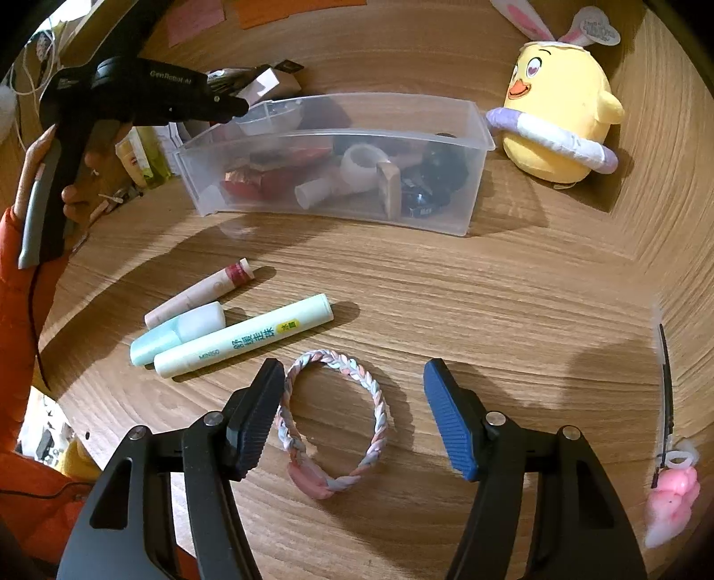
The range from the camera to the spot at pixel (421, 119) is 9.9 inches.
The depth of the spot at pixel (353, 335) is 5.7 inches.
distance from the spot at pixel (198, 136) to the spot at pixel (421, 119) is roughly 9.2 inches
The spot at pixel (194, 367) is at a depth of 5.1 inches.
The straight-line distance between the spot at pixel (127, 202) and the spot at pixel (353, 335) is 18.4 inches.
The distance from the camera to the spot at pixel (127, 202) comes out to 13.3 inches.
